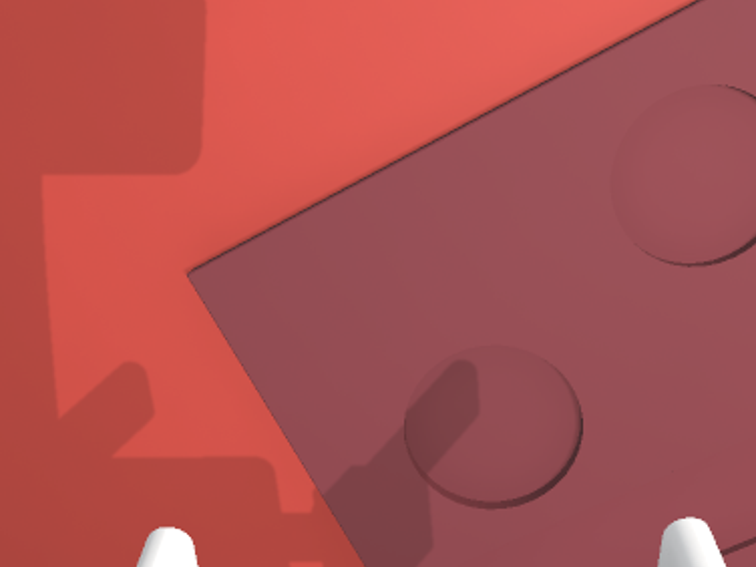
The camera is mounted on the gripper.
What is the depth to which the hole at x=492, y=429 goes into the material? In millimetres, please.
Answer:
5
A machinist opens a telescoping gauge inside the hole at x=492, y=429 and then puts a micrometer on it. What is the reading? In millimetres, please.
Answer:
54
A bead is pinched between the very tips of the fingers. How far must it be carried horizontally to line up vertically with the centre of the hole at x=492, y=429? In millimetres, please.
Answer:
29
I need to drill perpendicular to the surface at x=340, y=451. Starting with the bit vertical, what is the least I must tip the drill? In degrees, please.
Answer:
0
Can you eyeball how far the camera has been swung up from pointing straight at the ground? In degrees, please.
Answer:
15
